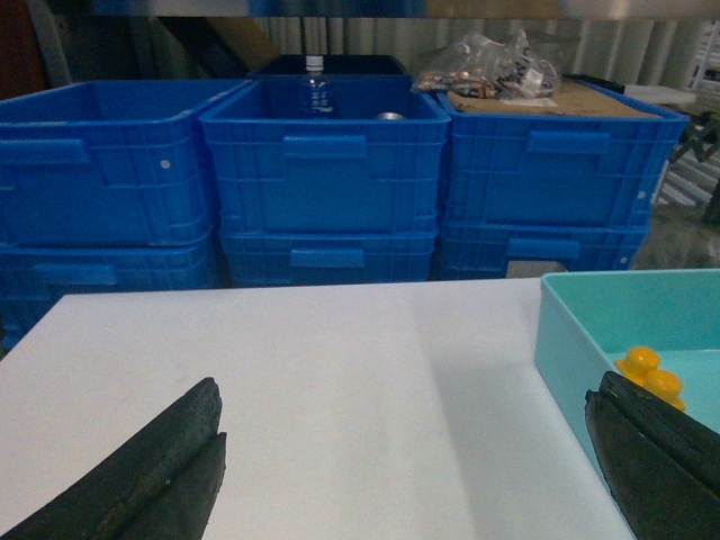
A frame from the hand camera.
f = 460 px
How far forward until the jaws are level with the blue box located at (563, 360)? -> 23.7 centimeters
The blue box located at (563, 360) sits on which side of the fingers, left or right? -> right
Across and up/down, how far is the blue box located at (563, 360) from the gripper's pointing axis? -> right by 16.4 centimeters, then down by 19.7 centimeters
